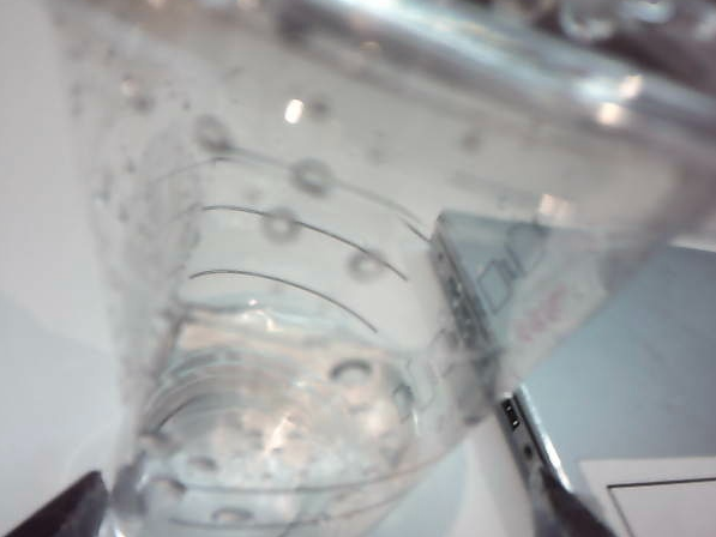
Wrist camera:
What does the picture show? A close-up, blurry view of a clear plastic cup with markings and droplets on it, held near the gripper's dark tips, with a grey laptop-like device behind it.
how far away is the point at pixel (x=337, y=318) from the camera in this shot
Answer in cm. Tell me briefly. Approximately 21.7 cm.
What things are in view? A clear cup with droplets, a grey laptop-like device, a white piece with a dark outline, and two dark gripper tips.
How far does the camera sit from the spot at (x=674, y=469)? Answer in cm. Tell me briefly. Roughly 18.5 cm.
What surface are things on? A plain white surface.
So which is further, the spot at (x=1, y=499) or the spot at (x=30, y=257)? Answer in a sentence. The spot at (x=30, y=257) is further.
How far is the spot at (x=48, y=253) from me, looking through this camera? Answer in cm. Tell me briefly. Maybe 19.6 cm.
